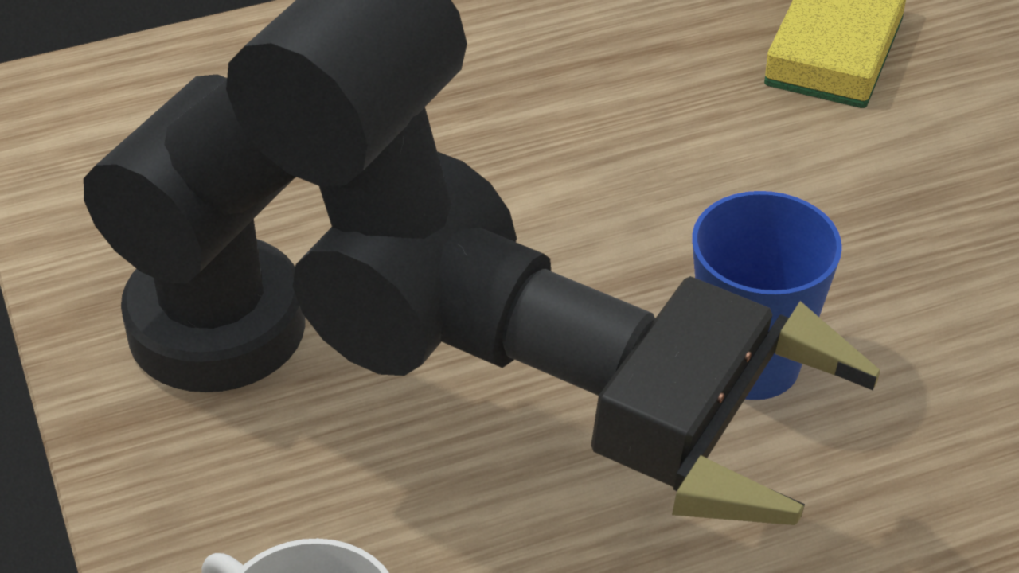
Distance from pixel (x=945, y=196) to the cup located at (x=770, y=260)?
approx. 18.5 cm
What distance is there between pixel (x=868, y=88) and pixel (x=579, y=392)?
approx. 33.4 cm
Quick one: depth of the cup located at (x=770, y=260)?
approx. 108.6 cm
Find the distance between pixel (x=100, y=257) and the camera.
approx. 117.1 cm
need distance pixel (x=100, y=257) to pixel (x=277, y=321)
approx. 15.8 cm
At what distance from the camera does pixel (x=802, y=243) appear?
approx. 106.7 cm
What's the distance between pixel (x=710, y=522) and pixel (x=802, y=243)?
approx. 17.4 cm
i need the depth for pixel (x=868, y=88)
approx. 125.9 cm
